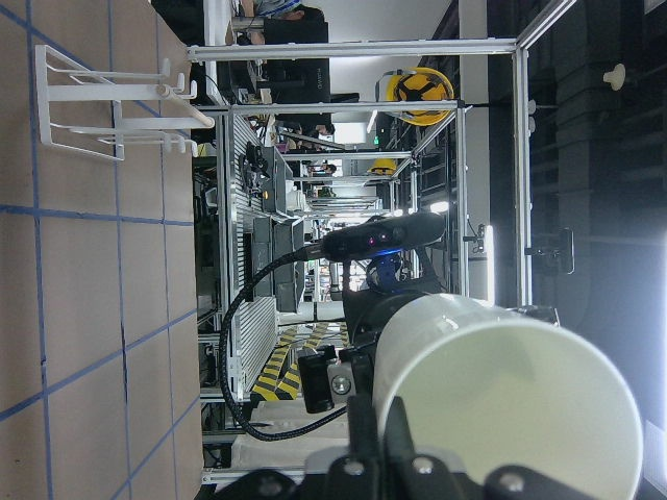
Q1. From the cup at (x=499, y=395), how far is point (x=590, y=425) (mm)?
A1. about 35 mm

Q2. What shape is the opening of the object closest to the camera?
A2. Its opening is round.

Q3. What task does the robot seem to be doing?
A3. It seems to be moving a white cup, perhaps to put it on the white rack or after taking it off.

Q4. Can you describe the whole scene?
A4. The view is turned on its side and shows a white cup held close to the camera, with a brown surface marked by a grid of blue lines and a white wire rack on it. Behind are metal frames, yellow hard hats, black and yellow striped markings and a few people in a large indoor workspace.

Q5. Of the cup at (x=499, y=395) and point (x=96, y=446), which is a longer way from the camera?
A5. point (x=96, y=446)

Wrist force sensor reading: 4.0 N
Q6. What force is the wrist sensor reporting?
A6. The wrist sensor is reporting 4.0 N.

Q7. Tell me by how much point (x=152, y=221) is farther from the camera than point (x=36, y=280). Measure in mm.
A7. about 402 mm

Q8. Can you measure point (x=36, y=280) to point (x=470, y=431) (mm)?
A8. about 619 mm

